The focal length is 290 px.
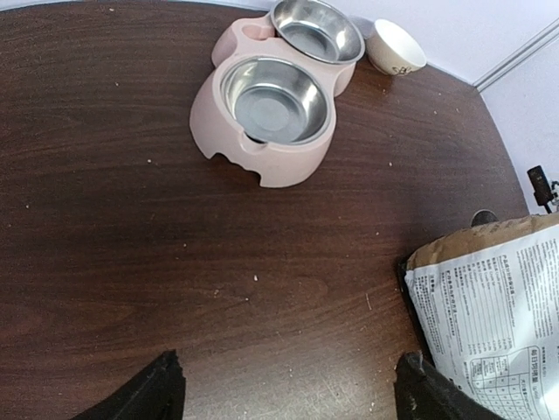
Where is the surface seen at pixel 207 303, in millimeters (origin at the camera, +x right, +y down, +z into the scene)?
(-69, 74, 243)

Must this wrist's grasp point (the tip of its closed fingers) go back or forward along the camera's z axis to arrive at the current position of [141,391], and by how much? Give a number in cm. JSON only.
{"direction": "back", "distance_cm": 2.9}

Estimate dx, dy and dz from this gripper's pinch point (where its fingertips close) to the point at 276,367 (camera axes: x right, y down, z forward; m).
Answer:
(-0.011, 0.084, 0.155)

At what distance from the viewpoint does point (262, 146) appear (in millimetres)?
263

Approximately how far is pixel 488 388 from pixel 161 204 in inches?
14.76

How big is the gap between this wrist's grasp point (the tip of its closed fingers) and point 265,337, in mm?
171

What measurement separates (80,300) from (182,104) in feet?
0.73

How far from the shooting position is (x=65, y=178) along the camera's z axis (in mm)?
221

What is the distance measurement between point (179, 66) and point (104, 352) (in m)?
0.32

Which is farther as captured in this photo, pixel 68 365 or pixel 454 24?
pixel 454 24

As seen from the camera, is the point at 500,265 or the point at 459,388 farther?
the point at 459,388

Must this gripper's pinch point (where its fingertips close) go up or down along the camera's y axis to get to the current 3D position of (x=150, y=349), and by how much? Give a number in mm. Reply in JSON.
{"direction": "down", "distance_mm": 56}

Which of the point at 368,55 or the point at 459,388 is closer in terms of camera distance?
the point at 459,388

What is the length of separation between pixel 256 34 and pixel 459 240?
0.33 meters

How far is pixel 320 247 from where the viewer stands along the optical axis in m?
0.31

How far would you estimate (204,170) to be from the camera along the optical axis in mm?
281

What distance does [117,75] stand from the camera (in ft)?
0.89

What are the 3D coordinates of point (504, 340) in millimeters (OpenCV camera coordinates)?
(206, 116, 210)

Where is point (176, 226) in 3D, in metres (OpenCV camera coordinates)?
(-0.100, 0.007, 0.254)

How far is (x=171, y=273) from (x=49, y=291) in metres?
0.12

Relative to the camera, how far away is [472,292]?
24.1 cm

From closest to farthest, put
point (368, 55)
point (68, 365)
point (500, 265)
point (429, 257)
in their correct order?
point (68, 365) → point (500, 265) → point (429, 257) → point (368, 55)

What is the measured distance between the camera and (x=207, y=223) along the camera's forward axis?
26.6 centimetres

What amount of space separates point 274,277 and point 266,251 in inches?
1.03

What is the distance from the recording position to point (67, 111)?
0.778ft

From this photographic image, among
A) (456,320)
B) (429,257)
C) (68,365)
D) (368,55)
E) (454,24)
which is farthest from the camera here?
(454,24)

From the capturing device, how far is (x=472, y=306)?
24.0 cm
